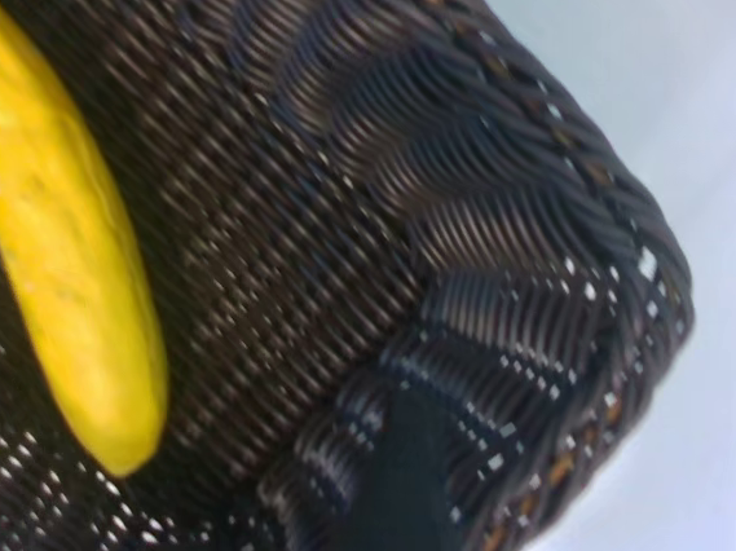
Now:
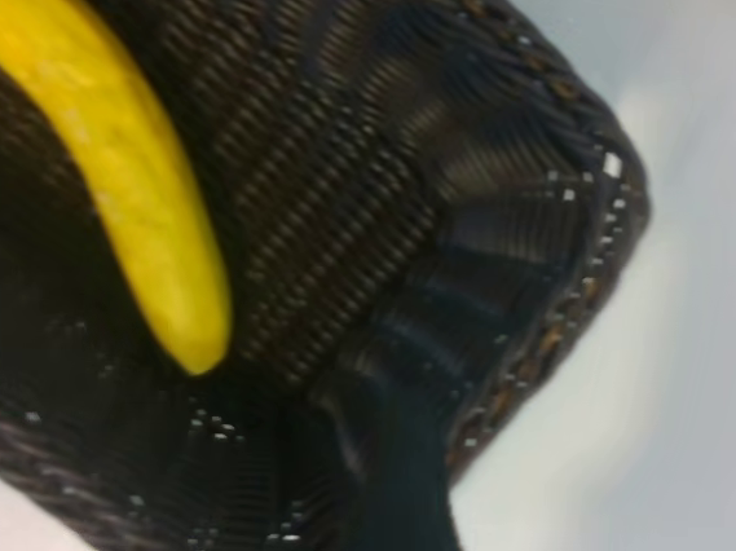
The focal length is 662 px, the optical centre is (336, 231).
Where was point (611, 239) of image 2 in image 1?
[642, 351]
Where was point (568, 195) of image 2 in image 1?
[590, 292]
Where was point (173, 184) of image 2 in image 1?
[104, 245]
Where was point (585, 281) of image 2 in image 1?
[607, 399]
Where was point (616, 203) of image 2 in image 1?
[650, 308]
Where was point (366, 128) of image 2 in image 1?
[345, 180]
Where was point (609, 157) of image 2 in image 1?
[646, 254]
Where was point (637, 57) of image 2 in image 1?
[652, 107]
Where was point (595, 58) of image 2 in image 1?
[607, 106]
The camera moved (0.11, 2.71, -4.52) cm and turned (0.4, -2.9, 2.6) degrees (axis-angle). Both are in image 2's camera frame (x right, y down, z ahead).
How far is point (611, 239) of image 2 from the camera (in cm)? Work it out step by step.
In image 1: (642, 351)
Lens distortion: small
Without the rotation = (642, 351) rotated by (-0.4, 2.9, -2.6) degrees = (690, 344)
Parallax in y = 344 − 239 = 105 px
Pixels from centre = 344 − 231 = 113 px
Depth = (focal length × move down − pixels from centre × move ahead) ÷ parallax = (662 × 2.71 − 113 × (-4.52)) ÷ 105 = (1794.02 − (-510.76)) ÷ 105 = 2304.78 ÷ 105 = 22.0 cm
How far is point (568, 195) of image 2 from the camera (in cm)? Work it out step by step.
In image 1: (590, 292)
Lens distortion: small
Without the rotation = (590, 292) rotated by (-0.4, 2.9, -2.6) degrees = (632, 285)
Parallax in y = 285 − 195 = 90 px
Pixels from centre = 285 − 231 = 54 px
Depth = (focal length × move down − pixels from centre × move ahead) ÷ parallax = (662 × 2.71 − 54 × (-4.52)) ÷ 90 = (1794.02 − (-244.08)) ÷ 90 = 2038.1 ÷ 90 = 22.6 cm
